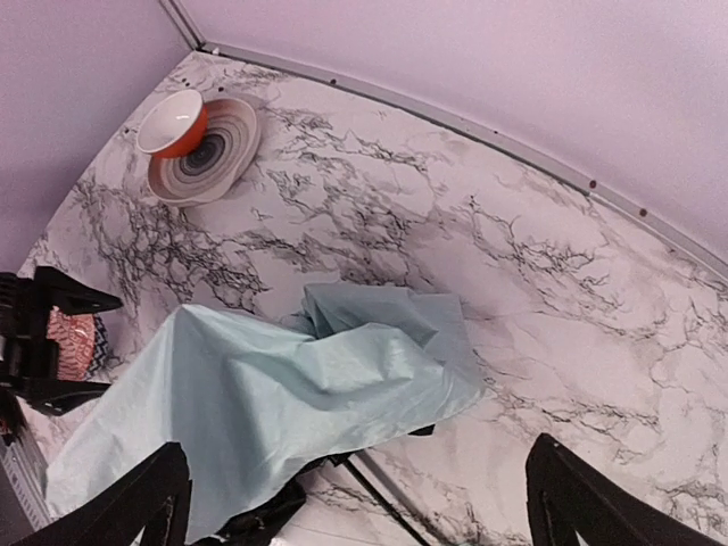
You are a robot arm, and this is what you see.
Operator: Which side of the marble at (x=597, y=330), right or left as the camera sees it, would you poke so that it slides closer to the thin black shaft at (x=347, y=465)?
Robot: right
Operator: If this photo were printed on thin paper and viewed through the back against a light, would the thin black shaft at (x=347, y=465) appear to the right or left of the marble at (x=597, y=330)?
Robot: right
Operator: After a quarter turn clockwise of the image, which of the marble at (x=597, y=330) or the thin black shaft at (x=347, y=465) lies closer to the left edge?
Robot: the thin black shaft
